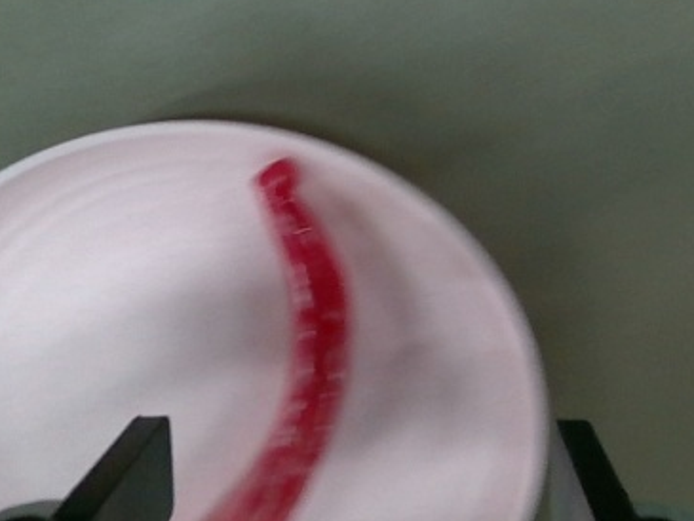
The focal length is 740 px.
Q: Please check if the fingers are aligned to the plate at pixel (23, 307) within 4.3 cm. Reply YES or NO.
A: NO
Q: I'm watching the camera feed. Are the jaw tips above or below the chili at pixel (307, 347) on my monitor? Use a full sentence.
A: The jaw tips appear below the chili at pixel (307, 347) in the shot.
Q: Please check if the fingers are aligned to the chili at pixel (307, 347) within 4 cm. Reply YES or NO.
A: YES
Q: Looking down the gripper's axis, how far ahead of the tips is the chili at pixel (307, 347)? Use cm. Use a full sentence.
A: To be level with the chili at pixel (307, 347), the gripper must still advance 6.5 cm.
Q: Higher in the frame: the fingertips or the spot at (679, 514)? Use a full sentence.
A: The fingertips are higher in the frame.
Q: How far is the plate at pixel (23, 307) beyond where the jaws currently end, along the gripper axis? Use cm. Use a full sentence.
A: The remaining forward travel before the fingers are even with the plate at pixel (23, 307) is 5.6 cm.
